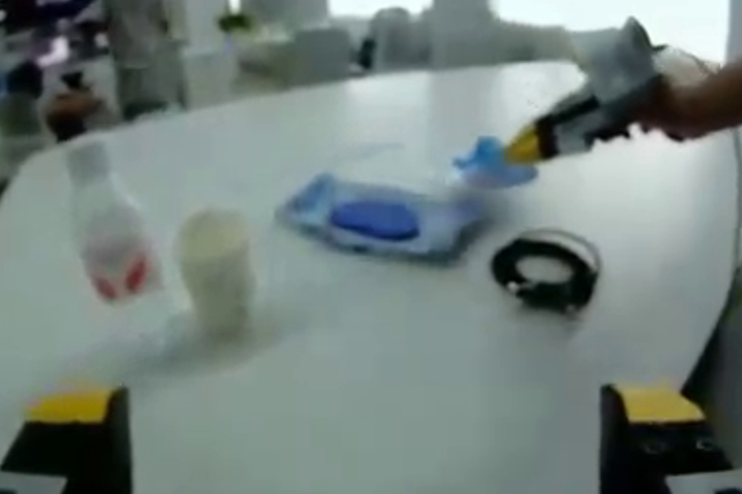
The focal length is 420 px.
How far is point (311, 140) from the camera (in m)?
0.75
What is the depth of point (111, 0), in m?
2.00
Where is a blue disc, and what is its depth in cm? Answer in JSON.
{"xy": [374, 219], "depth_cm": 46.3}
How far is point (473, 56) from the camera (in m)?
1.74
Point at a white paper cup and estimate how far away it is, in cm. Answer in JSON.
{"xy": [213, 239], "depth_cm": 30.7}
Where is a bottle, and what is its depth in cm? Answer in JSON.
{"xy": [113, 239], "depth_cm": 24.9}
